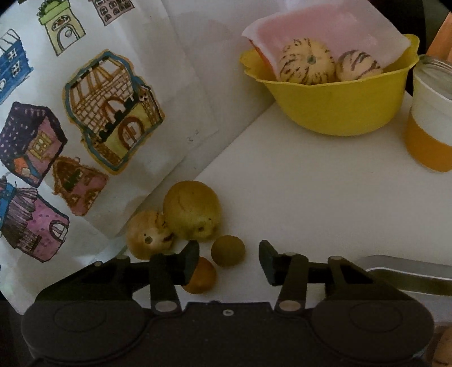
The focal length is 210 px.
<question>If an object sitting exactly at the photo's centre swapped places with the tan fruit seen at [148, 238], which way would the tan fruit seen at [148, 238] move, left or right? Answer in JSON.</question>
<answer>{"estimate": "right"}</answer>
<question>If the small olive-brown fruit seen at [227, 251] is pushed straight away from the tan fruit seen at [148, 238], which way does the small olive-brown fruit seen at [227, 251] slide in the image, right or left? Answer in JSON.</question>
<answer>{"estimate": "right"}</answer>
